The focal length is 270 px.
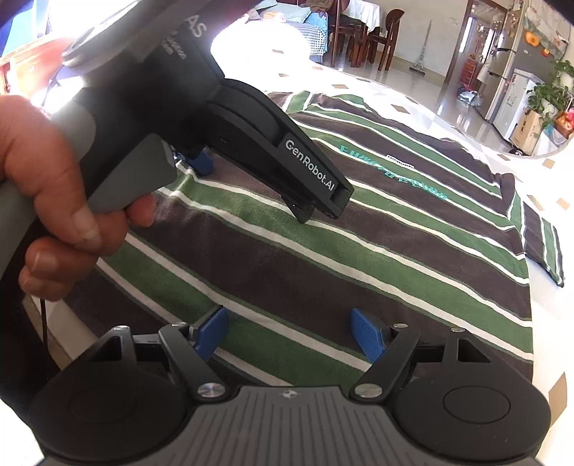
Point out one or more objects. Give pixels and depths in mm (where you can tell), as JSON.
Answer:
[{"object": "shirt", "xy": [359, 258], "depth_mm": 183}, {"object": "fridge", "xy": [509, 61]}]

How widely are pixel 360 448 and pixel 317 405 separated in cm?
1.6

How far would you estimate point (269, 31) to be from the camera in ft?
3.699

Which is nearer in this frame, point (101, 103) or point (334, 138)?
point (101, 103)

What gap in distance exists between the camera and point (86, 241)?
85 mm

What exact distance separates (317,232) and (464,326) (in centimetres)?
13.1

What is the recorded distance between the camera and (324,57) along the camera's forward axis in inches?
72.48

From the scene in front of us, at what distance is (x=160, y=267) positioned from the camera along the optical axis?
6.73 inches

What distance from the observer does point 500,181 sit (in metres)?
0.320

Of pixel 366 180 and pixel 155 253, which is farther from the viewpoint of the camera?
pixel 366 180

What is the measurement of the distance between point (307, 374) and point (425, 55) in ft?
16.344

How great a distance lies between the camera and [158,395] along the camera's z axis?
5.1 cm

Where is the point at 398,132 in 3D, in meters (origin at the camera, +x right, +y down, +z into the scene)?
(0.165, -0.177, 0.352)

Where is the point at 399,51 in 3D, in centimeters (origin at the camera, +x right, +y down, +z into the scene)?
(184.2, -328.5, 326.1)

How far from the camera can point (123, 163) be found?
0.101 metres

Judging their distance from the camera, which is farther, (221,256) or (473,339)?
(221,256)

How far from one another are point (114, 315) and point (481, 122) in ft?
10.088

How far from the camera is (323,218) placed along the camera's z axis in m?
0.205
